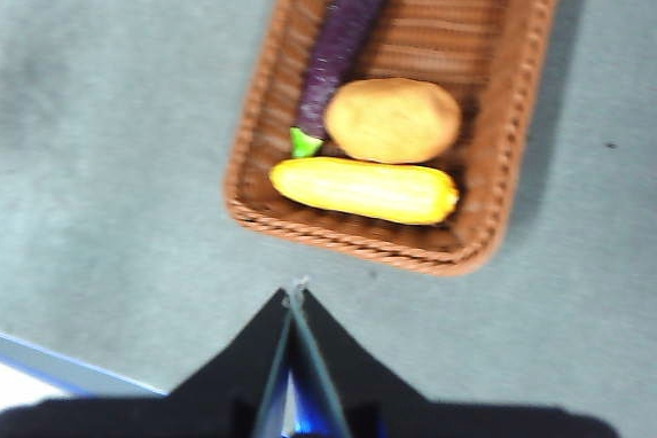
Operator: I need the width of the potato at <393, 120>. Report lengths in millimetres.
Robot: 56 millimetres
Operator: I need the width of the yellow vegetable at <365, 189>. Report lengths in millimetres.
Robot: 37 millimetres
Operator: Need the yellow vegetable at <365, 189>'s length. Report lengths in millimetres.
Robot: 132 millimetres
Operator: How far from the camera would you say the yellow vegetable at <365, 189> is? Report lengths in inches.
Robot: 13.8 inches
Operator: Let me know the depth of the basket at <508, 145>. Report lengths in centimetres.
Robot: 31.9 centimetres
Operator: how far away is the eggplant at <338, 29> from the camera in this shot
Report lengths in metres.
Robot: 0.384 metres
